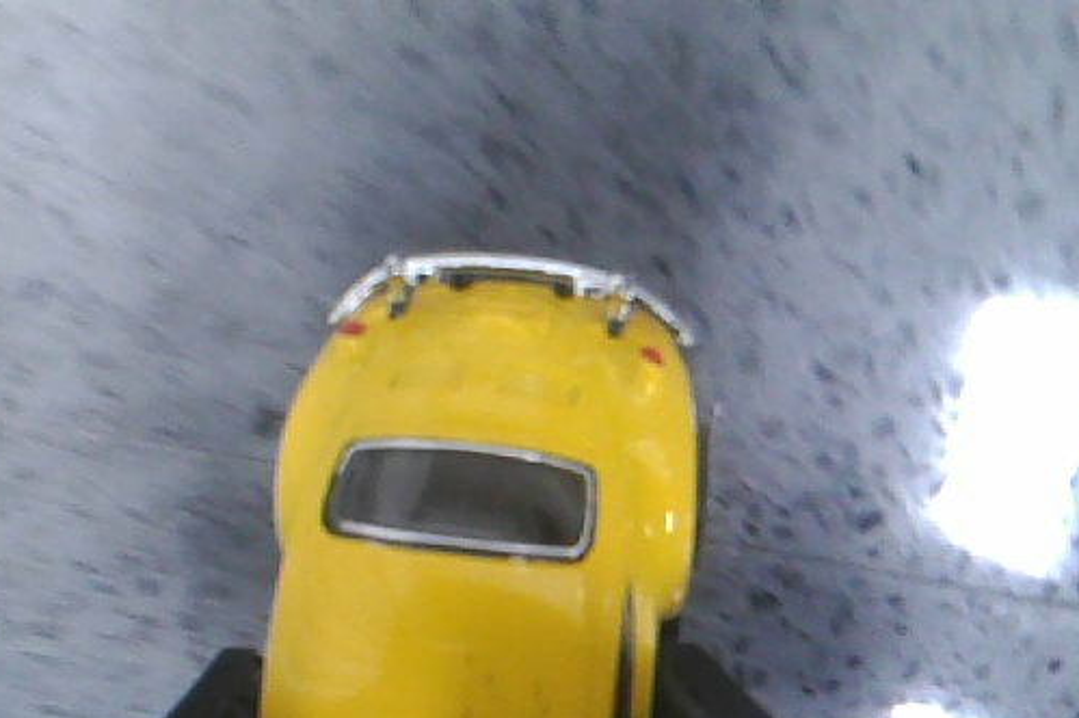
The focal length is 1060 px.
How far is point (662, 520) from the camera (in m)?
0.103
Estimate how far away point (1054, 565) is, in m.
0.124
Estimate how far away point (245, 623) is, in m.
0.153
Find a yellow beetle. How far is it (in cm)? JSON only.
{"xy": [487, 487], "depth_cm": 9.8}
